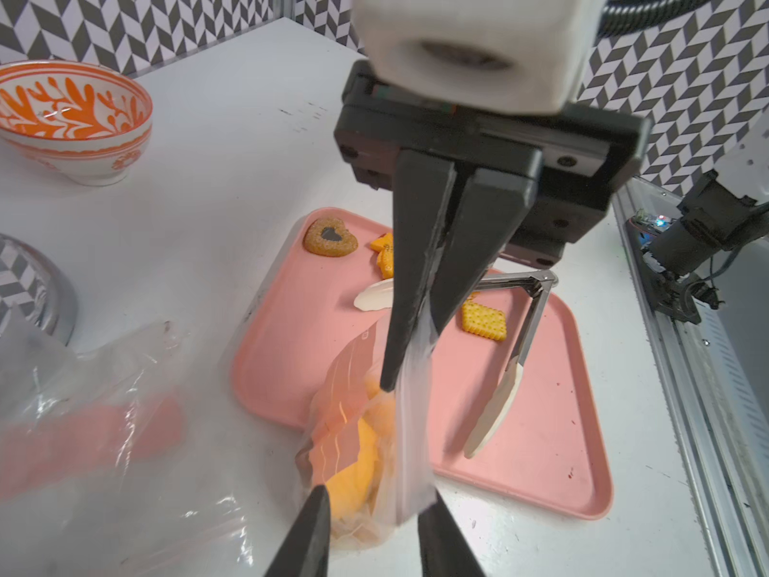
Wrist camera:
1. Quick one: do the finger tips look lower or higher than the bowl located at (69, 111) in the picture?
lower
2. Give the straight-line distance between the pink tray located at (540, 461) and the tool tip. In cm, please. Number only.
22.8
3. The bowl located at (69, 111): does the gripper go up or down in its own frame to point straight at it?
up
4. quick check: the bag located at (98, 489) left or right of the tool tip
left
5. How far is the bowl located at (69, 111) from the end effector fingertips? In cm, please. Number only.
39.8
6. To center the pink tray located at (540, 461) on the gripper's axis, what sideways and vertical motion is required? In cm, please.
14.6 to the right, 13.2 down
